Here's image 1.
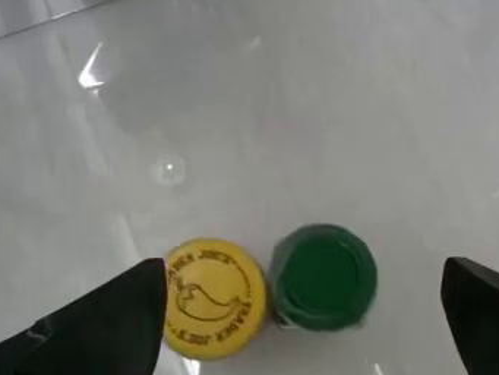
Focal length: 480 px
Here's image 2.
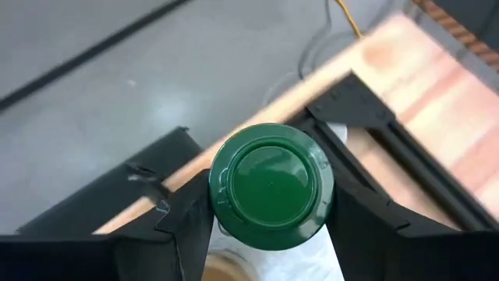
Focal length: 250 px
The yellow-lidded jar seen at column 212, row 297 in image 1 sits 0.194 metres from the camera.
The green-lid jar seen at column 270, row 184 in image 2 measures 0.043 metres across.
